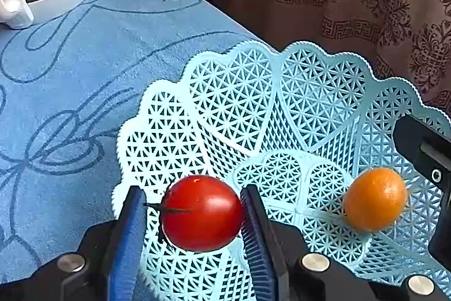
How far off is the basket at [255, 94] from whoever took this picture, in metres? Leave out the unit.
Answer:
0.254
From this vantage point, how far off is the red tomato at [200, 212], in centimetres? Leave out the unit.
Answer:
10.5
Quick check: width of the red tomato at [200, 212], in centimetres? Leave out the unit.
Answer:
2.7
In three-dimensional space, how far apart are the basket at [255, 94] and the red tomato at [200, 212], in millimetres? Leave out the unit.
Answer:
161
